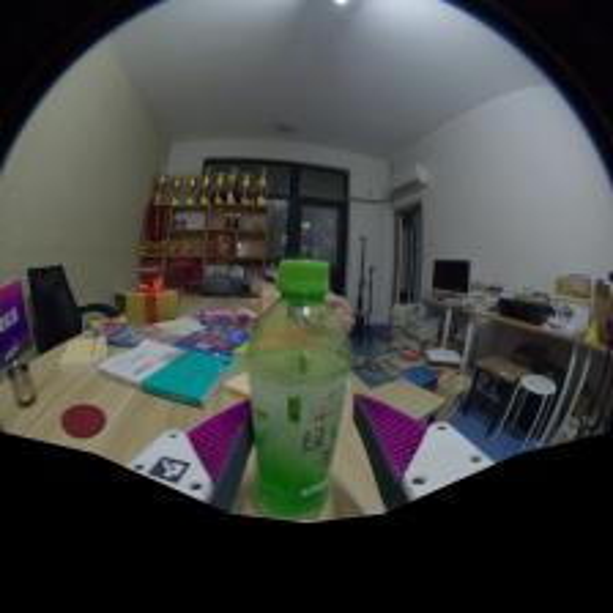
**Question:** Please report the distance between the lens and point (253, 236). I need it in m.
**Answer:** 3.12

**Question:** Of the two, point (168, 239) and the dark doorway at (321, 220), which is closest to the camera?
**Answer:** point (168, 239)

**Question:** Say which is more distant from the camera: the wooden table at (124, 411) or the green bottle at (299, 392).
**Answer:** wooden table

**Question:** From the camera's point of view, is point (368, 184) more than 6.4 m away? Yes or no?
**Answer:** No.

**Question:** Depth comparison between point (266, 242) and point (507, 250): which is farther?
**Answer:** point (266, 242)

